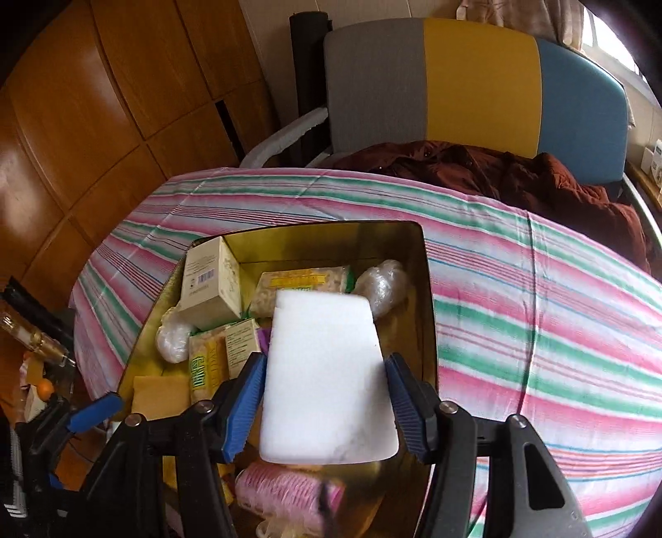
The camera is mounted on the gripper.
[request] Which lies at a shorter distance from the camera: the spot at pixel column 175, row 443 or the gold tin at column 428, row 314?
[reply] The spot at pixel column 175, row 443
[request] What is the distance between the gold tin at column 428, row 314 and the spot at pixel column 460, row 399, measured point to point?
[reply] 78 mm
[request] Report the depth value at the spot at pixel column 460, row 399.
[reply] 169 mm
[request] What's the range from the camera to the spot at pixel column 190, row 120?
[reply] 781 mm
